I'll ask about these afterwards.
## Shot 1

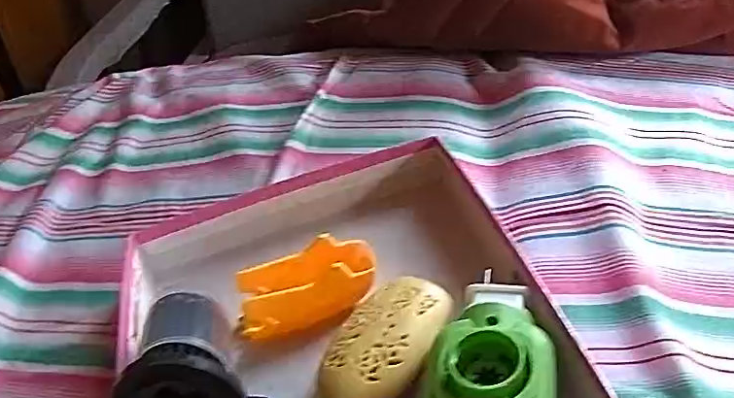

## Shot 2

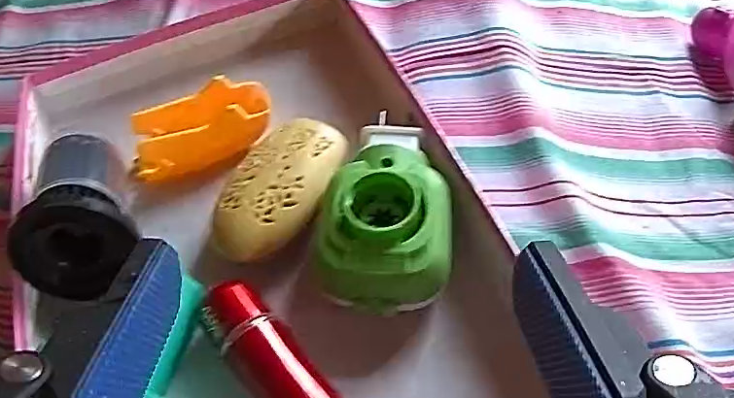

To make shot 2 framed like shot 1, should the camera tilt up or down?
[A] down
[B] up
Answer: B
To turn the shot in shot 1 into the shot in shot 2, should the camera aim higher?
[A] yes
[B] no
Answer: B
